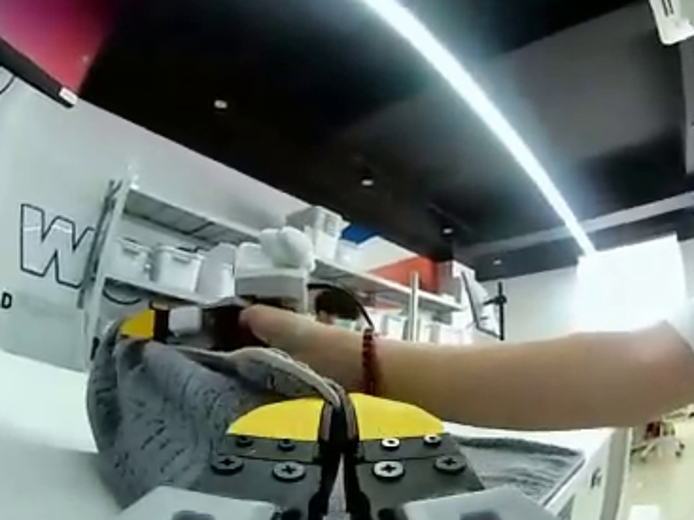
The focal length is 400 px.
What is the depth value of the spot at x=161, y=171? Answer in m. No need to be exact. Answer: 3.0
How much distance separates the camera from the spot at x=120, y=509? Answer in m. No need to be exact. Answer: 0.2
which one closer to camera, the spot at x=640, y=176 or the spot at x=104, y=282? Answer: spot at x=104, y=282
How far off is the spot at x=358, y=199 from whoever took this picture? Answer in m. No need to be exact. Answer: 4.4
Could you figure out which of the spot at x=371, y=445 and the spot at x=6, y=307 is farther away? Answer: spot at x=6, y=307
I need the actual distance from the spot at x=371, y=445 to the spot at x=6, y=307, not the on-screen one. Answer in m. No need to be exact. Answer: 2.8
